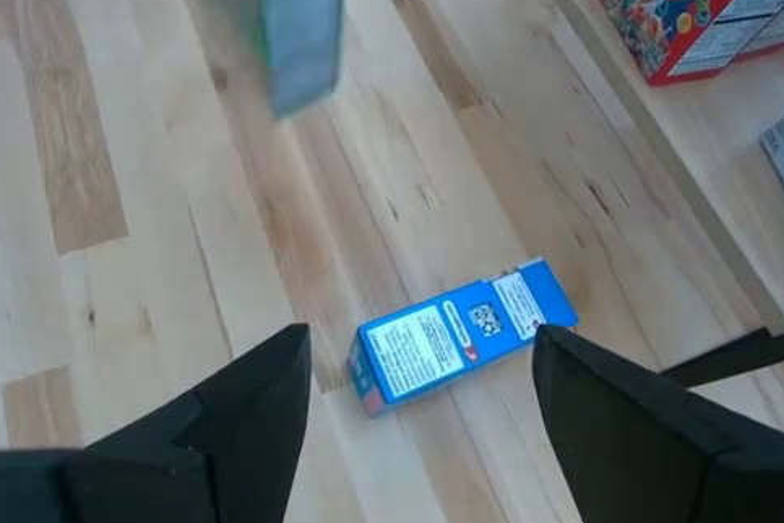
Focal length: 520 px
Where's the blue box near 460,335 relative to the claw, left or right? The blue box near 460,335 is positioned to the gripper's right.
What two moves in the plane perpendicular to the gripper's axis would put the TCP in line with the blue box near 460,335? In the gripper frame, pointing the fingers straight at the blue box near 460,335 calls for a shift of 3.5 centimeters right and 8.3 centimeters down.
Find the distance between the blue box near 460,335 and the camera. From where the picture was taken, the blue box near 460,335 is about 28.4 centimeters away.
